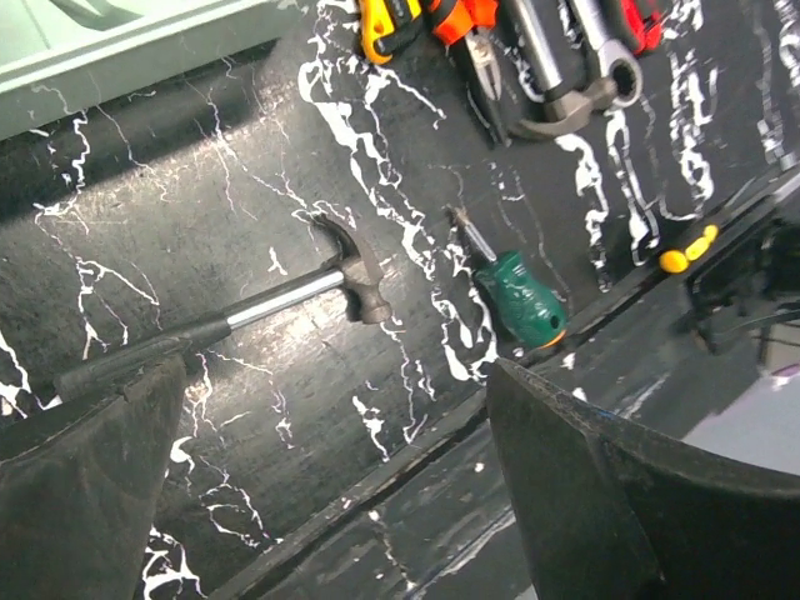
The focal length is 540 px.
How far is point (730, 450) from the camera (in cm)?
44.0
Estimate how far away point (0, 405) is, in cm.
23.8
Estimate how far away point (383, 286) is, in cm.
30.9
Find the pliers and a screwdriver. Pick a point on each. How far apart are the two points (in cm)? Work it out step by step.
Pliers: pixel (470, 25), depth ≈ 30.2 cm
Screwdriver: pixel (533, 318), depth ≈ 31.6 cm
Gap across the image ≈ 16.9 cm
Depth gap = 31.6 - 30.2 = 1.4 cm
Straight-line distance = √(gap across the image² + depth gap²) = √(16.9² + 1.4²) = 17.0 cm
